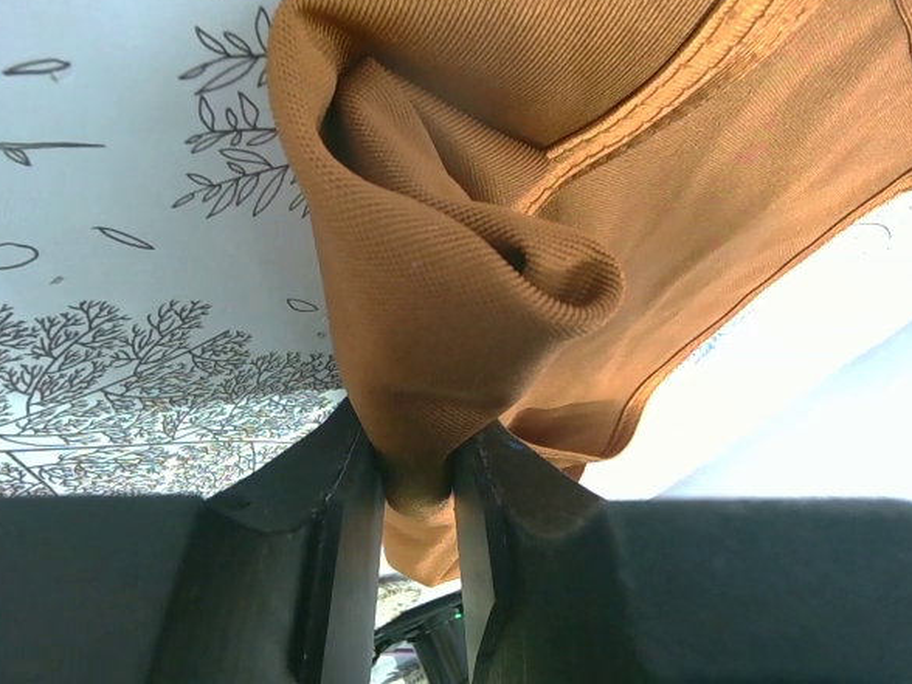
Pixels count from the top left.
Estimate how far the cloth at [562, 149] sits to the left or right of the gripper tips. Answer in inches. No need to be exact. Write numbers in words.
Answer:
Right one inch
